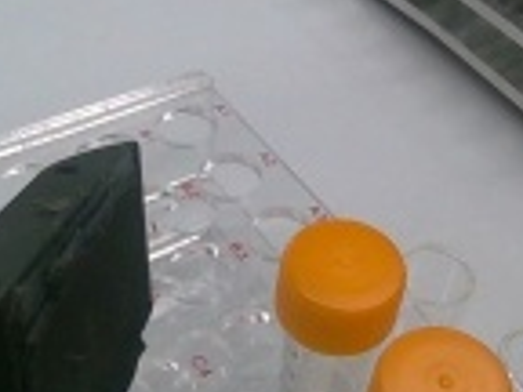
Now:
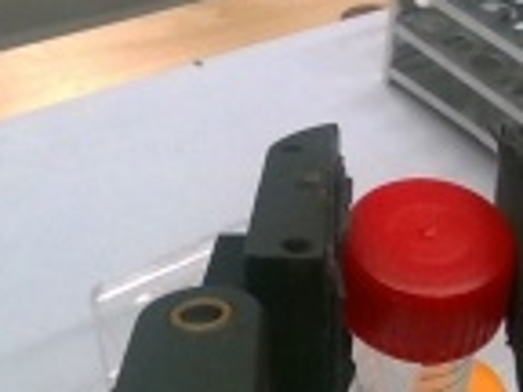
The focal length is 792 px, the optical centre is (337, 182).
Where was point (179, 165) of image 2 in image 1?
[103, 54]
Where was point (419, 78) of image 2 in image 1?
out of view
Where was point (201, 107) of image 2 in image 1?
out of view
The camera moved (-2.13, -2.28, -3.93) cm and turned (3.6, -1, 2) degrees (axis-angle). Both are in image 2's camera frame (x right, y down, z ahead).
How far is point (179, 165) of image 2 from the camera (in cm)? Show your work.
In image 1: (103, 54)
Lens distortion: small
Corrected for the turn = (103, 54) rotated by (-3.6, 1, -2) degrees = (116, 113)
Shift in x = 116 - 179 = -63 px
Pixels from centre = 116 - 337 = -221 px
Depth = (focal length * move right - pixels from centre * move ahead) / shift = (792 * (-2.13) - (-221) * (-3.93)) / (-63) = (-1686.96 - 868.53) / (-63) = -2555.49 / (-63) = 40.6 cm
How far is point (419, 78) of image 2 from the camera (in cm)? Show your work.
In image 1: out of view, so can't triangulate
Estimated depth ≈ 44.5 cm
